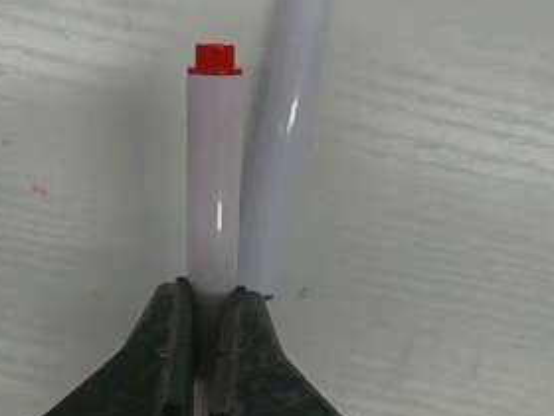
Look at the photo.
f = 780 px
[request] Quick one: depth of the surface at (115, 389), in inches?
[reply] 3.6in.
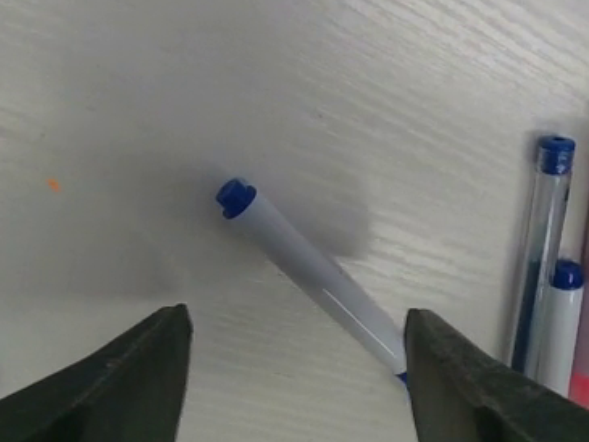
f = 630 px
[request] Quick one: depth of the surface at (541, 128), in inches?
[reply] 6.2in.
